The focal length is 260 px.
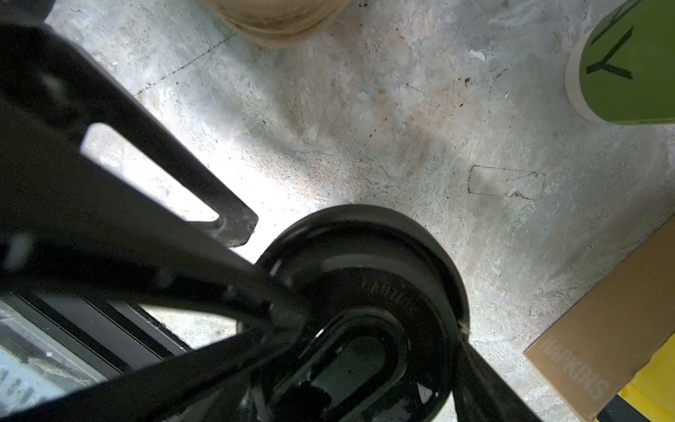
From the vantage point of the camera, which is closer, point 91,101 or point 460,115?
point 91,101

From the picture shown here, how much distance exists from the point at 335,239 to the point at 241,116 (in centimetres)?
13.1

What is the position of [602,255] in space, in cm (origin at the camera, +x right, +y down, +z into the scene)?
(19.7, 3.1, 17.9)

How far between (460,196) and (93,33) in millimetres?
261

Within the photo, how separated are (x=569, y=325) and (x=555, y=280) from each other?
0.031m

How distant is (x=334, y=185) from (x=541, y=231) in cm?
15.3

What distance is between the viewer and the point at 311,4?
0.103 metres

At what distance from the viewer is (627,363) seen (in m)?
0.137

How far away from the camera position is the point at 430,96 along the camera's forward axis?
6.65 inches

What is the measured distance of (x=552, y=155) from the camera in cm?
17.0

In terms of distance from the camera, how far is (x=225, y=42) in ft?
0.562

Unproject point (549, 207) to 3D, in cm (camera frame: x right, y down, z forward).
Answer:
(15.2, -0.3, 17.6)

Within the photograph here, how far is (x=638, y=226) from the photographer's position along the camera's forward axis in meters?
0.174

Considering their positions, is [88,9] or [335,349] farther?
[88,9]

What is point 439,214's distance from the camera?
181 mm

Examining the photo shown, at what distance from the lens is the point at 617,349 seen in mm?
145

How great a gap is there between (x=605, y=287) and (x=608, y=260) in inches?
0.76

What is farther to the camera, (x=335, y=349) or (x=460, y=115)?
(x=460, y=115)

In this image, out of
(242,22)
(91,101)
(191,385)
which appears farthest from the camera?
(242,22)

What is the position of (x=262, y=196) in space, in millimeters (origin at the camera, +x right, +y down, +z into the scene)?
(-51, -10, 186)

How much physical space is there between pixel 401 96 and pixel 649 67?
12.1 centimetres

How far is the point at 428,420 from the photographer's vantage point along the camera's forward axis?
0.293 ft

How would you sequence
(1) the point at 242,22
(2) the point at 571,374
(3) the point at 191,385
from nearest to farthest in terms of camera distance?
(3) the point at 191,385 < (1) the point at 242,22 < (2) the point at 571,374
